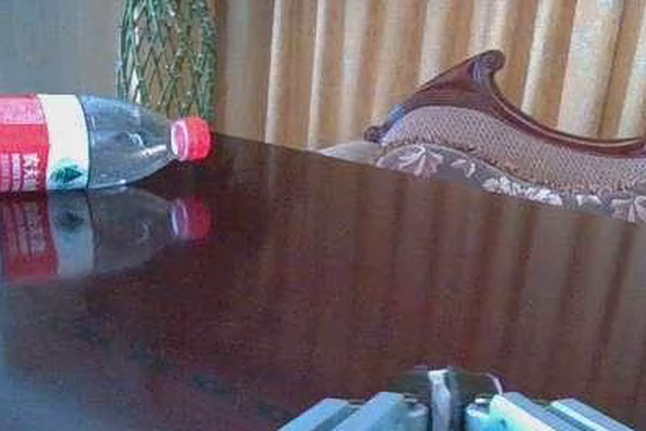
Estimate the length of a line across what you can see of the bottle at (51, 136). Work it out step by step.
Real size: about 6.1 cm
Edges: (51, 95), (51, 190)
Size in pixels = 190 - 95 = 95 px
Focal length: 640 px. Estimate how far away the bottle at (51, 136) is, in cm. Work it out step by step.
Distance = focal length * real size / size in pixels = 640 * 6.1 / 95 = 41.1 cm
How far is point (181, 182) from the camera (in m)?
0.49
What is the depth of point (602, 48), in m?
2.08
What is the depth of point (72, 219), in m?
0.39
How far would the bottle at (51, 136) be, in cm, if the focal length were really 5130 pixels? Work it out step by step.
Distance = focal length * real size / size in pixels = 5130 * 6.1 / 95 = 329.4 cm
